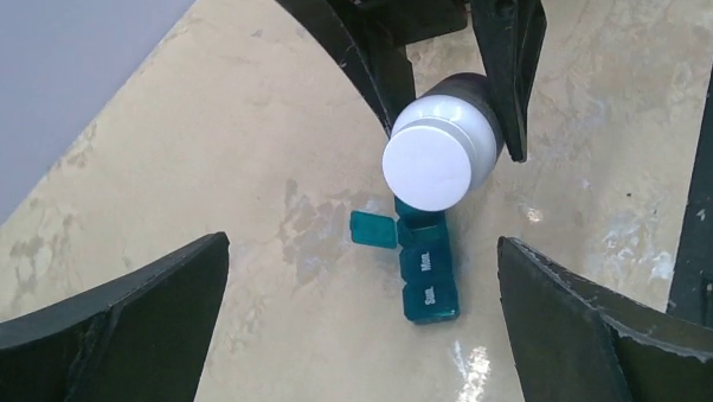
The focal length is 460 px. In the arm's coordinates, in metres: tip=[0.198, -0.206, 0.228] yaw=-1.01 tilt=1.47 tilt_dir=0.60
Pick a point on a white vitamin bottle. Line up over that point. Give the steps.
White vitamin bottle: at (443, 148)
Where the gripper would land: (474, 384)
Error right in the image ≈ 0.026 m (measured parallel to the ground, though from here the point appears left of the landing spot)
Error up in the image ≈ 0.050 m
Image right, in the arm's axes = (cos(yaw), sin(yaw)) = (cos(-1.01), sin(-1.01)) = (0.532, -0.847)
Image up, in the arm's axes = (-sin(yaw), cos(yaw)) = (0.847, 0.532)
Move = error right × image right + error up × image up = 0.026 × (0.532, -0.847) + 0.050 × (0.847, 0.532) = (0.056, 0.005) m
Target = tip + move = (0.198, -0.206) + (0.056, 0.005) = (0.254, -0.201) m
Distance to move = √(0.056² + 0.005²) = 0.056 m
Lined up to begin with (within 0.02 m)? 0.056 ≥ 0.02, so no
